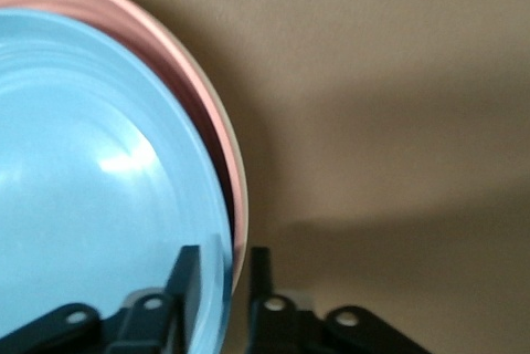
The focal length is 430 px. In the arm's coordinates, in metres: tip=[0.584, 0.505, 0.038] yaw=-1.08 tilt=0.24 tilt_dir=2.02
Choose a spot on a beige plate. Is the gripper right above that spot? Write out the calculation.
Beige plate: at (241, 194)
Spot straight below the gripper: (228, 271)
Error right in the image ≈ 0.004 m
Error up in the image ≈ 0.029 m
Image right, in the arm's axes = (cos(yaw), sin(yaw)) = (cos(-1.08), sin(-1.08)) = (0.471, -0.882)
Image up, in the arm's axes = (-sin(yaw), cos(yaw)) = (0.882, 0.471)
Move = error right * image right + error up * image up = 0.004 * (0.471, -0.882) + 0.029 * (0.882, 0.471) = (0.027, 0.010) m
New position = tip + move = (0.584, 0.505) + (0.027, 0.010) = (0.611, 0.515) m
Distance to move = sqrt(0.027^2 + 0.010^2) = 0.029 m
Lined up (within 0.02 m)? 0.029 >= 0.02, so no
